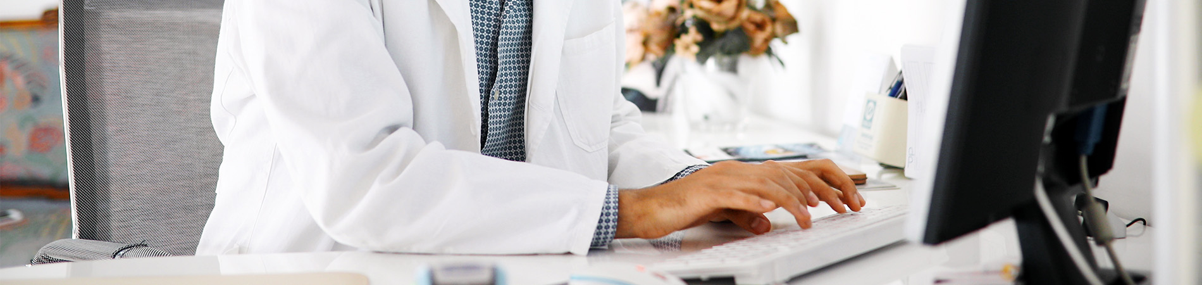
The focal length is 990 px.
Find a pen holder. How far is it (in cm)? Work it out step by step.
Pixel: (884, 130)
Edges: (881, 95), (885, 164)
Apparent size = √((885 - 881)² + (164 - 95)²) = 69 px
True size ≈ 9.5 cm
Depth = focal length · true size / apparent size = 990 · 9.5 / 69 = 136.3 cm
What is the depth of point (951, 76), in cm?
72.0
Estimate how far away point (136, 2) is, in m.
1.237
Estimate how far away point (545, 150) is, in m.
1.234
